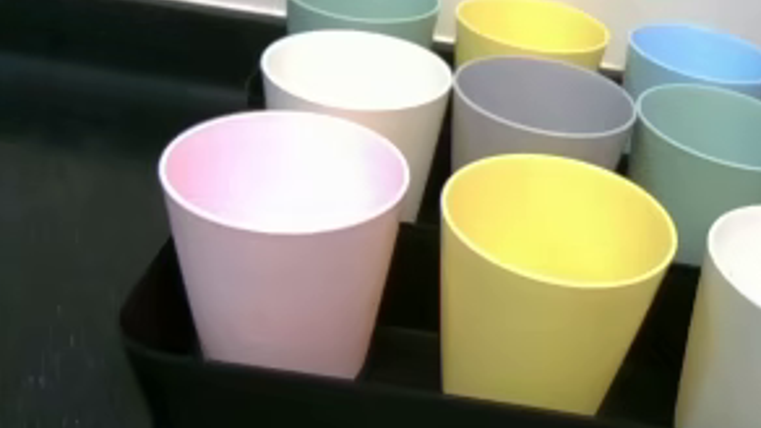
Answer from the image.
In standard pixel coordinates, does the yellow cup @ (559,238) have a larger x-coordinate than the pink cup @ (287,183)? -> yes
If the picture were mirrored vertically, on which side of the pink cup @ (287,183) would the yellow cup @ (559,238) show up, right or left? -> right
